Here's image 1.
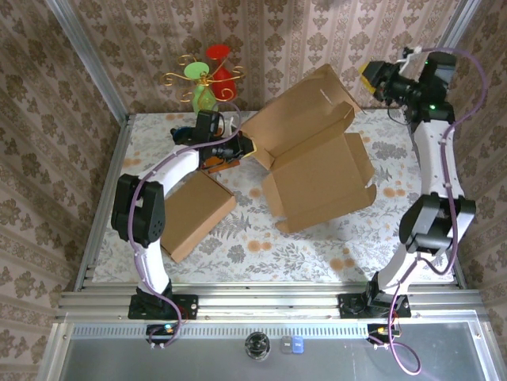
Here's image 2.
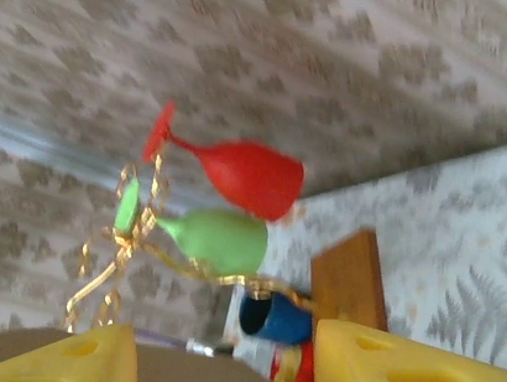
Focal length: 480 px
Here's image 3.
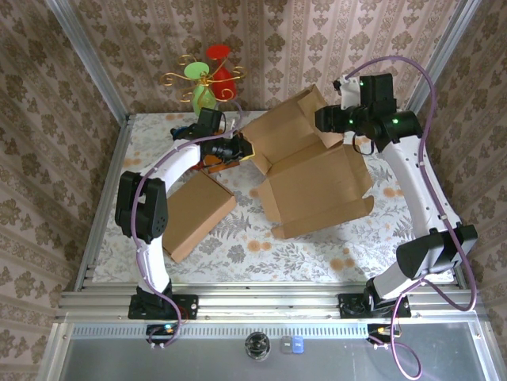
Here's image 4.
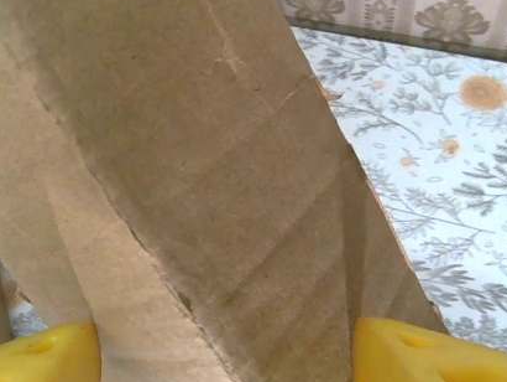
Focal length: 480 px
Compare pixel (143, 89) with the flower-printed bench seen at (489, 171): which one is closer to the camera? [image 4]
pixel (143, 89)
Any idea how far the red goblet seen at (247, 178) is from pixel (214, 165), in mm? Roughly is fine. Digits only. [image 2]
39
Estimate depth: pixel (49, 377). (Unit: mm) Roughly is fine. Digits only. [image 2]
70
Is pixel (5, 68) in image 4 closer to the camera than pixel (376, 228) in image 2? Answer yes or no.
yes
